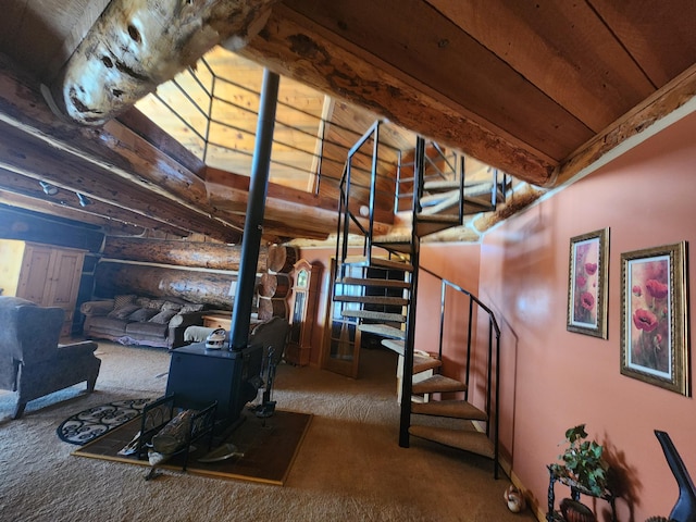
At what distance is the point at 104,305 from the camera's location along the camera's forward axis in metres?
5.48

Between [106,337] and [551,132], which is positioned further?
[106,337]

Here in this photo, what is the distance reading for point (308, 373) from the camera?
4.51 m

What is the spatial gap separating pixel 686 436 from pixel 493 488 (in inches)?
60.6

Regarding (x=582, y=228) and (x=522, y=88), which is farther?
(x=582, y=228)

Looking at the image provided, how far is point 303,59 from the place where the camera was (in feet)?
3.40

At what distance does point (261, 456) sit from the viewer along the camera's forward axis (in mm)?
2223

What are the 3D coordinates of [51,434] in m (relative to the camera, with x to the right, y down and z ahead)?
(-2.41, 1.41, 2.28)

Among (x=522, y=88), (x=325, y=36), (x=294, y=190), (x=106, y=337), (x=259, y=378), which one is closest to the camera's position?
(x=325, y=36)

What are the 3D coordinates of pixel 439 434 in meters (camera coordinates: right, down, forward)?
(0.82, 1.55, 2.51)

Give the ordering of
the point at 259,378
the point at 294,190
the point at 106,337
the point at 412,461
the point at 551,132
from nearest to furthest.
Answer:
the point at 551,132, the point at 412,461, the point at 259,378, the point at 294,190, the point at 106,337

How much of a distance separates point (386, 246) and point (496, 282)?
120 centimetres

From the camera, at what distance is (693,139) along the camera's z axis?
42.8 inches

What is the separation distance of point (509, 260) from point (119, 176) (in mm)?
3827

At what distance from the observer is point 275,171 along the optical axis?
5.38 m

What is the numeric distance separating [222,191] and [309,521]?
9.84ft

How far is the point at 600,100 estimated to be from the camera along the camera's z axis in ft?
4.26

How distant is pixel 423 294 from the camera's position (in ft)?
12.9

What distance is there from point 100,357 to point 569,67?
20.6 feet

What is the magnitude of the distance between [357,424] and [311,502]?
1.19 metres

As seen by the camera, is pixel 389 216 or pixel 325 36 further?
pixel 389 216

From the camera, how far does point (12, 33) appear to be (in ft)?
3.79

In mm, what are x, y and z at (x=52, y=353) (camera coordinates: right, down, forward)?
(-2817, 887, 2672)
